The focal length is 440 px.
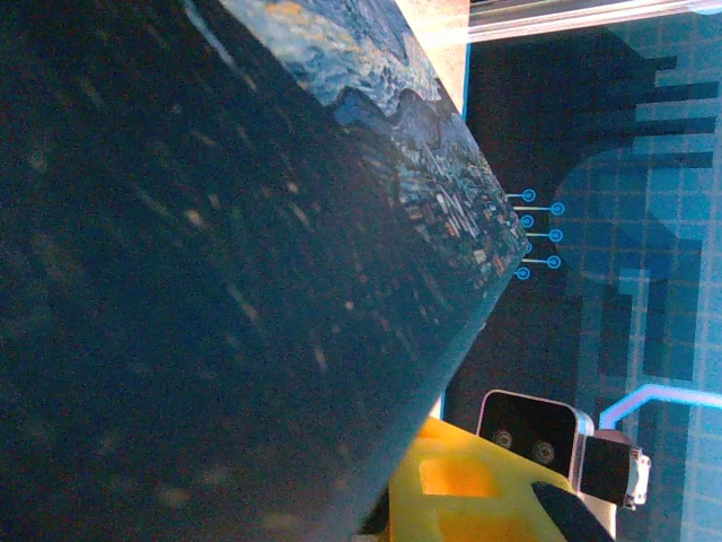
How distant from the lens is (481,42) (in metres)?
0.658

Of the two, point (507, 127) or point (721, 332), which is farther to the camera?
point (507, 127)

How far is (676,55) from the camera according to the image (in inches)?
21.76

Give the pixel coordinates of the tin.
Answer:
(226, 282)

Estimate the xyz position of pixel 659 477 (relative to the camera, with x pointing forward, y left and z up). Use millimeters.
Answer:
(543, -373, -258)

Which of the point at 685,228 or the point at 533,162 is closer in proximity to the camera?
the point at 685,228

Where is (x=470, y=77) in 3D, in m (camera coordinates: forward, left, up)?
(0.664, -0.167, 0.293)

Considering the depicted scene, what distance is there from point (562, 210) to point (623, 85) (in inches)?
7.07

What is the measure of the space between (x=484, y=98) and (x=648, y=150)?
23.1 cm

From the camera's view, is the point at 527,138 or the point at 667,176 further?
the point at 527,138

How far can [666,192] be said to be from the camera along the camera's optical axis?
21.75 inches

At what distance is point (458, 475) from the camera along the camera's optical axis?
0.069 metres

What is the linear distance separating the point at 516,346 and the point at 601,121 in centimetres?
32.7

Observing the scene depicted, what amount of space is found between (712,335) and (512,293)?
0.237 metres

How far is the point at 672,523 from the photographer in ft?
1.757

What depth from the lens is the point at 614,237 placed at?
1.886ft

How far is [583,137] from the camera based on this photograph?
594 mm

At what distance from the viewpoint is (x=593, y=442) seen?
0.576ft
